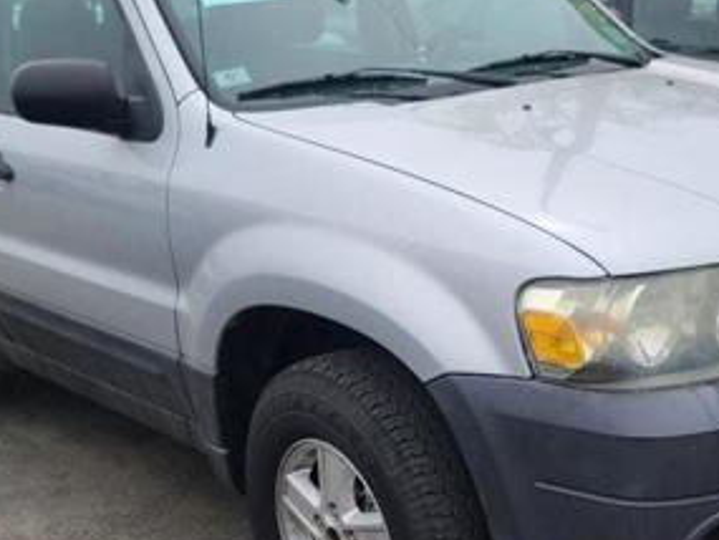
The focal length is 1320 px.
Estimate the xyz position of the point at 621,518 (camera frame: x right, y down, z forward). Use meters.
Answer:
(0.46, 0.44, 2.30)

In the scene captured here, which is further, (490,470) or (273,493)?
(273,493)

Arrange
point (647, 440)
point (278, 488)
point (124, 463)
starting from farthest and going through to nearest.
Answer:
point (124, 463) → point (278, 488) → point (647, 440)

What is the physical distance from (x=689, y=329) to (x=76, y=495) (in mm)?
2482

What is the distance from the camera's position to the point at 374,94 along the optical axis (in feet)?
10.4

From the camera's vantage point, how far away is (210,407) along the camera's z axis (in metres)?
3.18

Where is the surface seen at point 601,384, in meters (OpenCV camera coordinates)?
(0.43, 0.20, 2.32)

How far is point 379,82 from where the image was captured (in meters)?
3.24

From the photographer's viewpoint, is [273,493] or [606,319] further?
[273,493]

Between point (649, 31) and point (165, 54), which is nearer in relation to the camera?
point (165, 54)

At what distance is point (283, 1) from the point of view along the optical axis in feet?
11.0

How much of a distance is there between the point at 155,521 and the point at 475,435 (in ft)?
6.04

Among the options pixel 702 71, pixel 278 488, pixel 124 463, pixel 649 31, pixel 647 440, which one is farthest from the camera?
pixel 649 31

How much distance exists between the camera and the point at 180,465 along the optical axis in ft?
14.6

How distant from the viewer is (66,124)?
10.5 feet

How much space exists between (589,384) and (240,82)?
4.17 feet

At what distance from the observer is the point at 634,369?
2.33 meters

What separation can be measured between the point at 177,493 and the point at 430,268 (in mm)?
1954

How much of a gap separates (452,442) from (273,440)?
0.52m

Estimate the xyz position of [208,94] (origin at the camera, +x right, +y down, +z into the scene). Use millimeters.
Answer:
(-351, -407, 3128)

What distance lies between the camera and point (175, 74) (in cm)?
318

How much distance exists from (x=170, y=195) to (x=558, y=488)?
126 centimetres

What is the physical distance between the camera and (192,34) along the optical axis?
10.6ft
